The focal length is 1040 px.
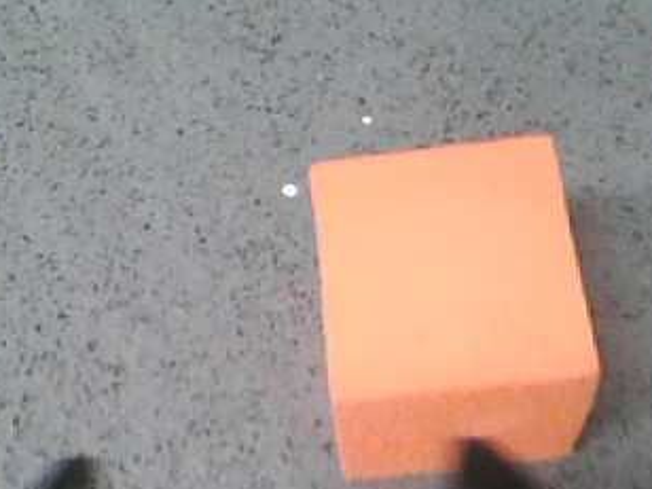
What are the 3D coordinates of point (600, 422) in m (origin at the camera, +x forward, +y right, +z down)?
(0.284, 0.073, 0.047)

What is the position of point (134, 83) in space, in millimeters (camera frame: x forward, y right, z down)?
(350, -65, -55)

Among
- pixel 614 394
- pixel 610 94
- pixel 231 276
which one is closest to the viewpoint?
pixel 614 394

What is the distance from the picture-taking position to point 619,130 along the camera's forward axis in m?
0.329

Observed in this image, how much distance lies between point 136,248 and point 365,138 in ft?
0.264

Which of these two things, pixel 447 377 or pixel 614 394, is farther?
pixel 614 394

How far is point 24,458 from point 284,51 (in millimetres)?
157

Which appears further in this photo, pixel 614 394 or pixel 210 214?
pixel 210 214

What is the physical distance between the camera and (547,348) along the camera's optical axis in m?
0.230

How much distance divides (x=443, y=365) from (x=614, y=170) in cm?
12.1

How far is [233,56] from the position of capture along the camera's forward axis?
0.354 metres

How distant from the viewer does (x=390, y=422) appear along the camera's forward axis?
0.792 feet

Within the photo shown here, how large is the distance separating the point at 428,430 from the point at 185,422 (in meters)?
0.077

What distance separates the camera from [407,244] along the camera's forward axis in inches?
9.63

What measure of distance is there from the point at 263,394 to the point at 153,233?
0.065 m

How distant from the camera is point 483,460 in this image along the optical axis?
10.6 centimetres

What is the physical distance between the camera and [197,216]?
12.72 inches

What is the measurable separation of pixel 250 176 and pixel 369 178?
0.272 feet

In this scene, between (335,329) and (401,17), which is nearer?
(335,329)

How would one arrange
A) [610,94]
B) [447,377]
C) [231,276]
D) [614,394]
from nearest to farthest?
[447,377] < [614,394] < [231,276] < [610,94]

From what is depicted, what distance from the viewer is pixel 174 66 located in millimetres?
353

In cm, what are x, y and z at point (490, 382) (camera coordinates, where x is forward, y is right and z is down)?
(22.7, 3.5, 3.0)

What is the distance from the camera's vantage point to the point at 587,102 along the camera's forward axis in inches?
13.16
